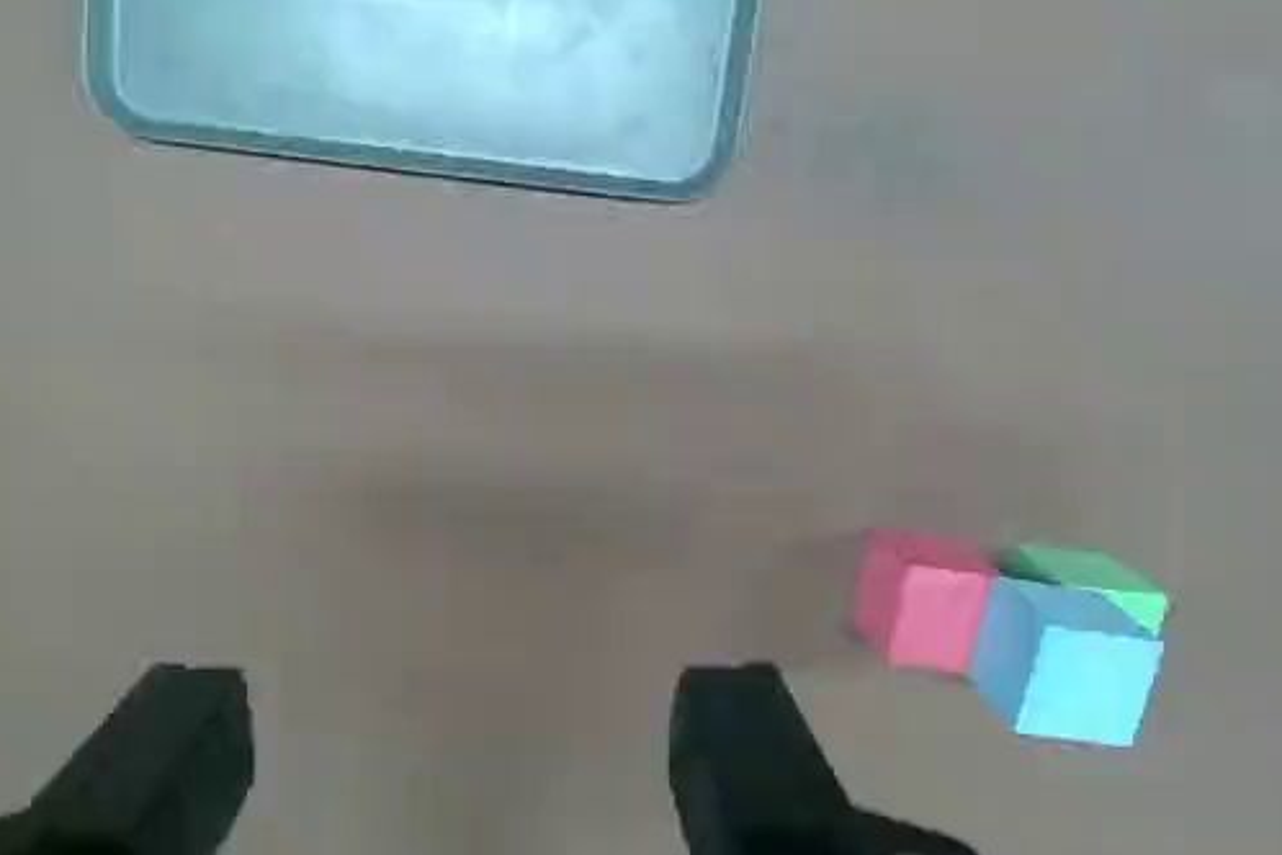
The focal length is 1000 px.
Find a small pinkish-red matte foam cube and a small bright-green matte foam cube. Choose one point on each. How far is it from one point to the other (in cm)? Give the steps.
Small pinkish-red matte foam cube: at (922, 583), depth ~ 54.3 cm
Small bright-green matte foam cube: at (1036, 562), depth ~ 58.0 cm
Offset across the image ~ 8.1 cm
Depth offset = 58.0 - 54.3 = 3.7 cm
Straight-line distance = sqrt(offset across the image**2 + depth offset**2) = sqrt(8.1**2 + 3.7**2) = 8.9 cm
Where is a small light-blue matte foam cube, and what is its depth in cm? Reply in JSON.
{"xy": [1067, 665], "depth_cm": 49.0}
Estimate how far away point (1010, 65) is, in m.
0.545
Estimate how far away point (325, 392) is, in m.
0.573
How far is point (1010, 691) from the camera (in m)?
0.508
